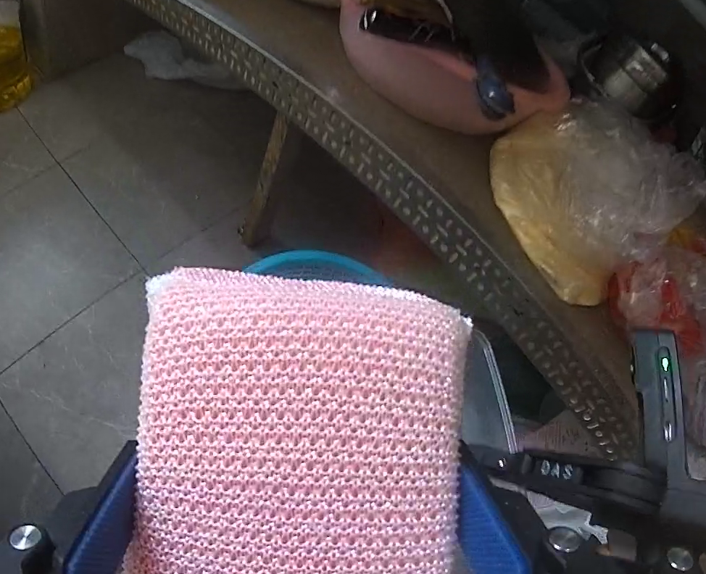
What is the direct line distance between point (561, 355) and point (172, 175)?
(A) 1.377 m (B) 0.688 m (C) 0.343 m (D) 0.171 m
B
How far does point (561, 355) lie from the point of view of this shot?
(A) 0.767 m (B) 0.377 m (C) 0.185 m (D) 1.562 m
B
Which is closer to where the photo was taken from, point (98, 522) or point (362, 54)?
(A) point (362, 54) (B) point (98, 522)
B
